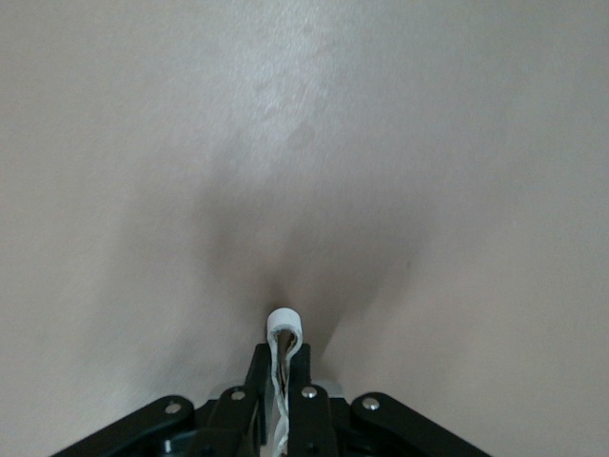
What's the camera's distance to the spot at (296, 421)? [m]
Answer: ~0.097 metres
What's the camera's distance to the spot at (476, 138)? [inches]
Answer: ~6.1 inches
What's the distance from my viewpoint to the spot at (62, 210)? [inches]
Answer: ~5.9 inches
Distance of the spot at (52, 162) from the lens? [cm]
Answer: ~14.6 centimetres
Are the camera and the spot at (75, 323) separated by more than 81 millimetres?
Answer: Yes
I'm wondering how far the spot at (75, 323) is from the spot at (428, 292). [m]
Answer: ~0.153 metres
